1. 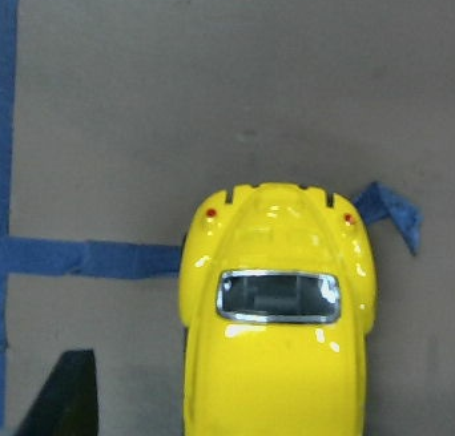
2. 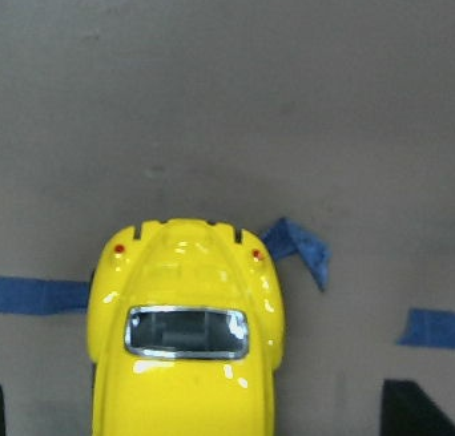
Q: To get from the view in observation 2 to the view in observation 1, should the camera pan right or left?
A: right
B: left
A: B
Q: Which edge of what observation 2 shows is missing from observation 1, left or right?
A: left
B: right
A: B
